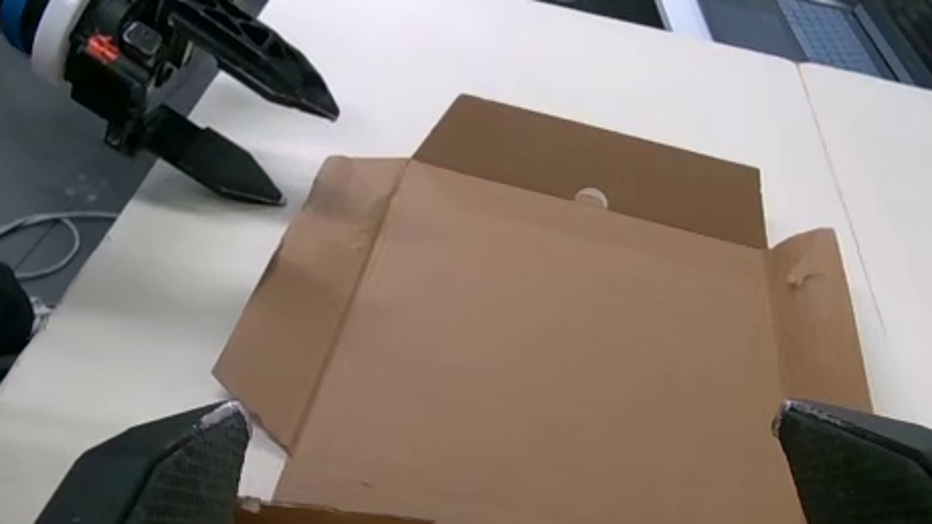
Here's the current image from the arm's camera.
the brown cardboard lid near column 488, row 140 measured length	7.1 inches
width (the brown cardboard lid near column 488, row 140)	1.4 inches
